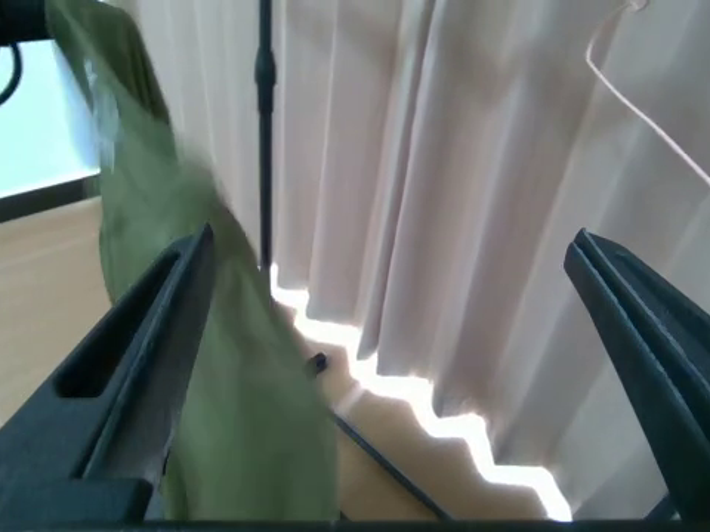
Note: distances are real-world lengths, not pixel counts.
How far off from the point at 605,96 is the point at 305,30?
21.91 inches

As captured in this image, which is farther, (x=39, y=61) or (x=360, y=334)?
(x=39, y=61)

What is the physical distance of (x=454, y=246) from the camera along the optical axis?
932 mm

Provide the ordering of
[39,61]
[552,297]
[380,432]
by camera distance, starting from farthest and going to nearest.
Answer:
1. [39,61]
2. [380,432]
3. [552,297]

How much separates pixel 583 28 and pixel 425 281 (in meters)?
0.537

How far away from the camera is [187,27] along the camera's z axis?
44.48 inches

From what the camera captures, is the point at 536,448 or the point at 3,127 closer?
the point at 536,448

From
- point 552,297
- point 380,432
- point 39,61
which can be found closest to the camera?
point 552,297

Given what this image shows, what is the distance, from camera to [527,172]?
76.2 cm

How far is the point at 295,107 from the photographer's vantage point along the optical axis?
1.023m

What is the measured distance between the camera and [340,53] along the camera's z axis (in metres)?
0.861

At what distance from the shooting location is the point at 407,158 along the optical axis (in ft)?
2.964

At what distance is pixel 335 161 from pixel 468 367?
20.56 inches

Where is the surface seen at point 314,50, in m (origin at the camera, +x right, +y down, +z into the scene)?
(-0.077, -0.415, 0.928)

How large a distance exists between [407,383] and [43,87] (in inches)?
60.06

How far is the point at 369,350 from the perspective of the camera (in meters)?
1.226

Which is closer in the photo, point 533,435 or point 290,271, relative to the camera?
point 533,435

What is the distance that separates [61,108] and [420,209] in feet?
4.792

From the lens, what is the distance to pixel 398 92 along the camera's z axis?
0.858 meters

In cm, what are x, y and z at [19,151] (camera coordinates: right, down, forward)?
(-115.0, -39.4, 165.6)

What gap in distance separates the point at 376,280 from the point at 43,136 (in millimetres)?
1368

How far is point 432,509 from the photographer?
0.958 meters

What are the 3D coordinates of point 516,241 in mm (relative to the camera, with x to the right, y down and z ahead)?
(281, -42, 829)
